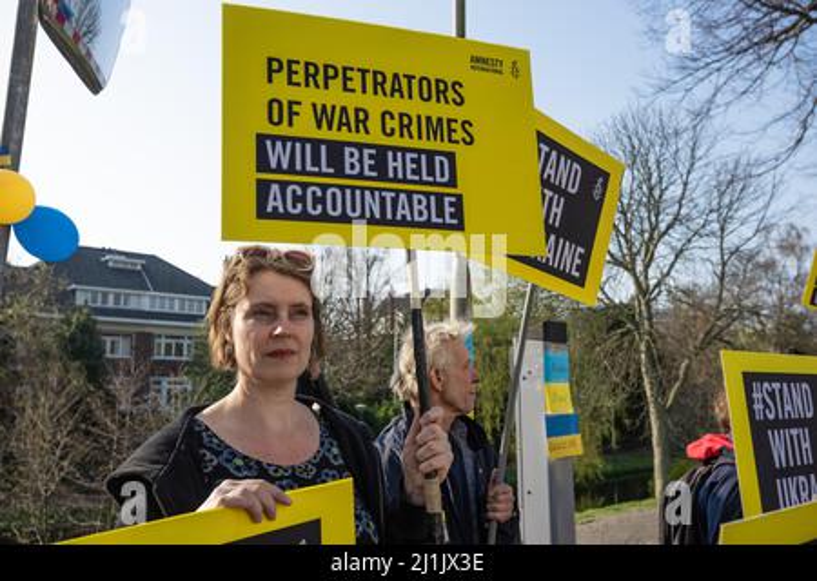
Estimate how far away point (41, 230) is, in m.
2.621
